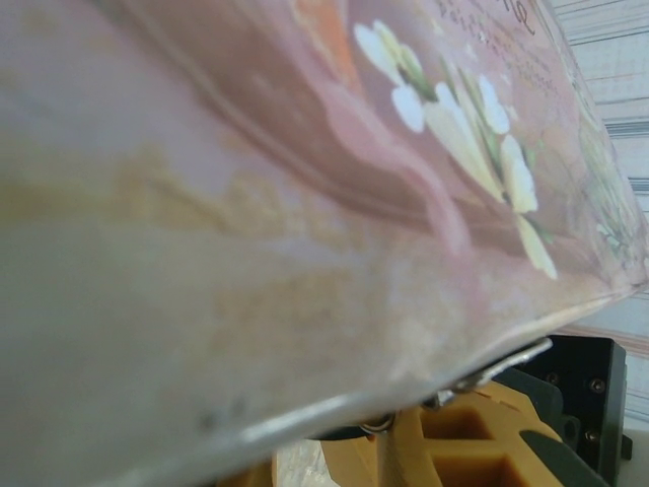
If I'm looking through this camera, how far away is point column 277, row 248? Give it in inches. 2.0 inches.
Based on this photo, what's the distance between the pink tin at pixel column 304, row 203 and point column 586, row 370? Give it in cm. 20.1 centimeters.
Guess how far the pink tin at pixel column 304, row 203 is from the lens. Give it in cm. 5.4 centimeters.
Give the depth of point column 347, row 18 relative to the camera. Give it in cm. 6.6 centimeters.
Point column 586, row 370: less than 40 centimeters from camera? Yes.
